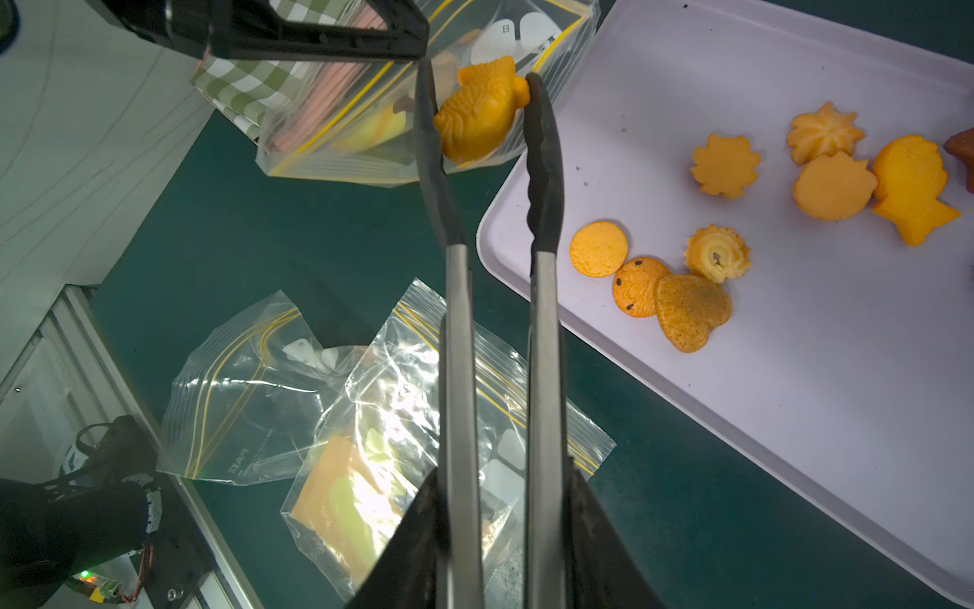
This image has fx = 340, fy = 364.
For the fingers to line up with the heart-shaped cookie seen at (695, 307), the hand should shift 13.4 cm to the right.
Lining my fingers up with the round cookie seen at (634, 282) takes a sideways move of 9.9 cm to the right.
The side of the gripper that the bag seen at (370, 462) is on is the left.
The heart-shaped cookie seen at (695, 307) lies ahead of the gripper tips, along the gripper axis, by 14.9 cm.
Along where the gripper points, the separation between its tips and the round cookie seen at (634, 282) is 17.3 cm.
The remaining forward travel before the fingers are even with the bag seen at (370, 462) is 12.0 cm.
